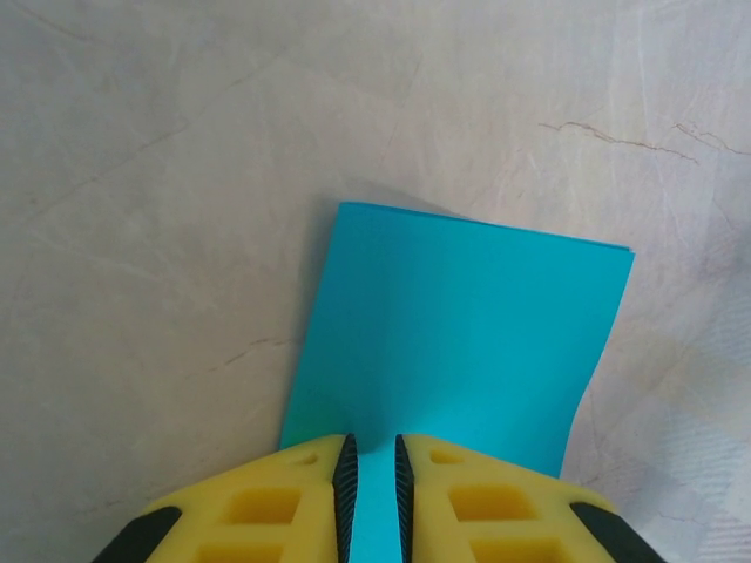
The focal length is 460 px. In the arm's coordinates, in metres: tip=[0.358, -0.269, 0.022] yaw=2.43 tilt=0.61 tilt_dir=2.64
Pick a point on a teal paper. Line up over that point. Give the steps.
Teal paper: at (460, 331)
Where the gripper would land: (366, 451)
Gap right in the image: about 0.023 m
Gap up in the image: about 0.021 m
Image right, in the arm's axes = (cos(yaw), sin(yaw)) = (cos(2.43), sin(2.43)) = (-0.757, 0.653)
Image up, in the arm's axes = (-sin(yaw), cos(yaw)) = (-0.653, -0.757)
Move = gap right * image right + gap up * image up = 0.023 * (-0.757, 0.653) + 0.021 * (-0.653, -0.757) = (-0.031, -0.001) m
New position = tip + move = (0.358, -0.269) + (-0.031, -0.001) = (0.327, -0.270) m
Distance to move = sqrt((-0.031)^2 + (-0.001)^2) = 0.031 m
Lined up already (within 0.02 m)? 0.031 >= 0.02, so no
